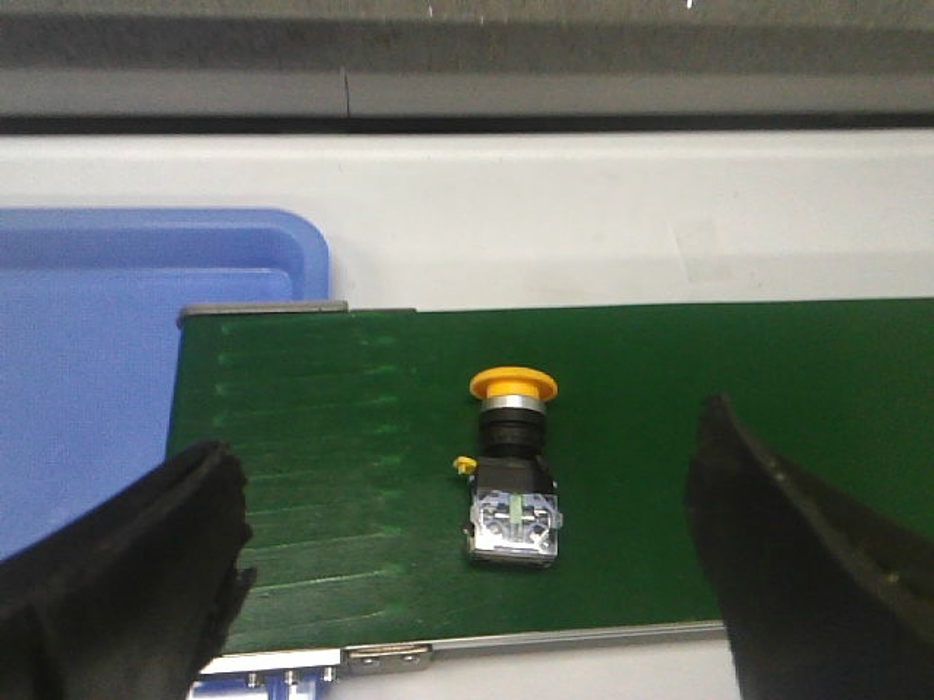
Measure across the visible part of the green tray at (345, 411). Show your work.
Actual span ≈ 14.3 cm
Edges: (550, 309), (557, 628)
Span in the image = √((557 − 550)² + (628 − 309)²) = 319 px
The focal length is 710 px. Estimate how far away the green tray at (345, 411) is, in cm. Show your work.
Distance = focal length × actual span ÷ span in the image = 710 × 14.3 ÷ 319 = 31.8 cm
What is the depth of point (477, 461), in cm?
30.0
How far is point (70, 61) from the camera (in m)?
0.414
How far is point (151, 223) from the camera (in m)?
0.399
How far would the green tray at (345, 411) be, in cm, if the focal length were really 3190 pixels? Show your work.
Distance = focal length × actual span ÷ span in the image = 3190 × 14.3 ÷ 319 = 143.0 cm
